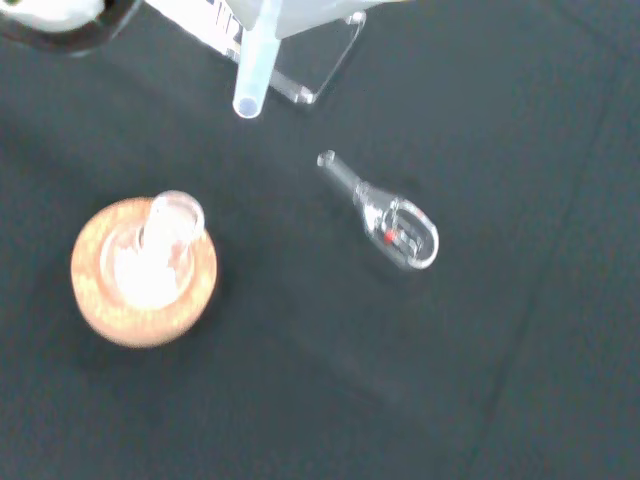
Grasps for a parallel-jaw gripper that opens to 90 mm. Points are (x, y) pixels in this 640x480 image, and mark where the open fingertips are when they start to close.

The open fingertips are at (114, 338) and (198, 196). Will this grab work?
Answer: Yes

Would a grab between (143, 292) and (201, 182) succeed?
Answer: Yes

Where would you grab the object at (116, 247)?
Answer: [[128, 197], [225, 256]]

